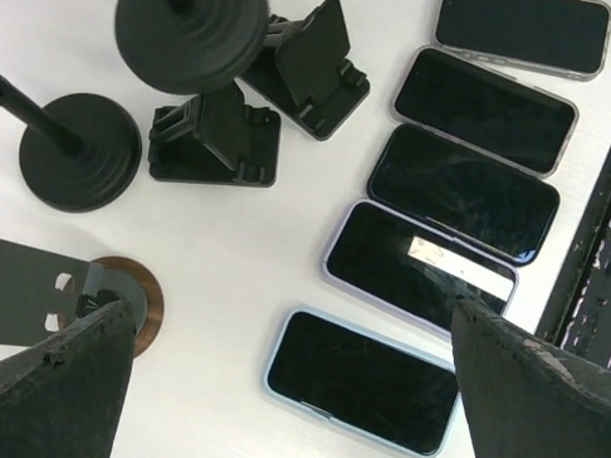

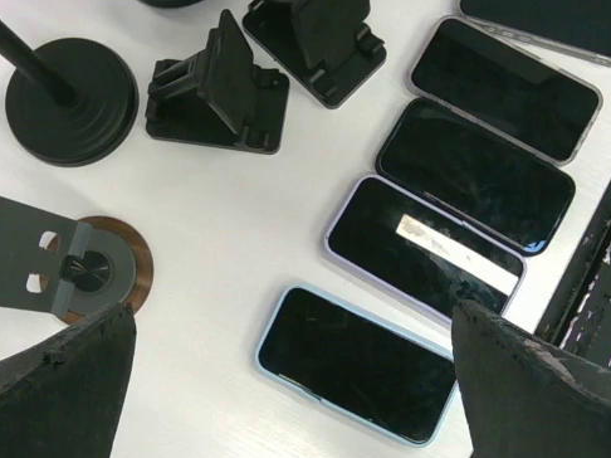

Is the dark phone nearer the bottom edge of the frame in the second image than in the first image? No
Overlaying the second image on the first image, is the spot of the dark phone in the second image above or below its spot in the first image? Above
